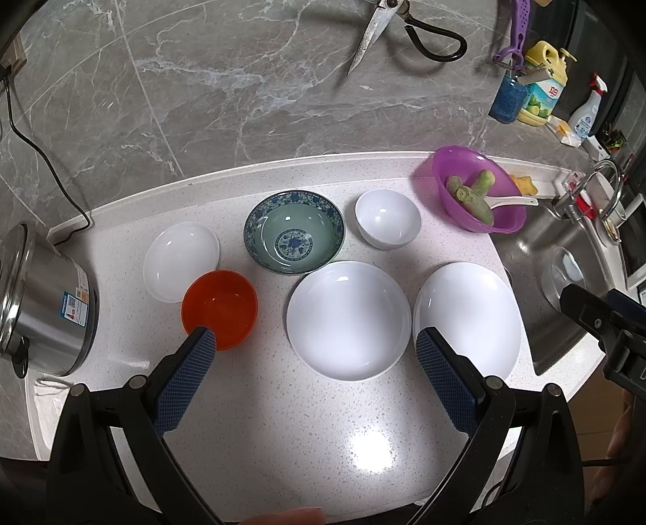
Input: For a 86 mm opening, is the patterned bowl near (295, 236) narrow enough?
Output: no
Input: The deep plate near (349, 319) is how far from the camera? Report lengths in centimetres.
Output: 35.0 cm
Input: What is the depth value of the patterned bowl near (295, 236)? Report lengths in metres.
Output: 0.406 m
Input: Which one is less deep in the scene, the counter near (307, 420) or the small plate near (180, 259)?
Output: the counter
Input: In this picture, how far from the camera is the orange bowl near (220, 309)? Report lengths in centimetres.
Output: 34.9 cm
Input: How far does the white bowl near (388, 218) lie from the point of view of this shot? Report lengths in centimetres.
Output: 43.4 cm
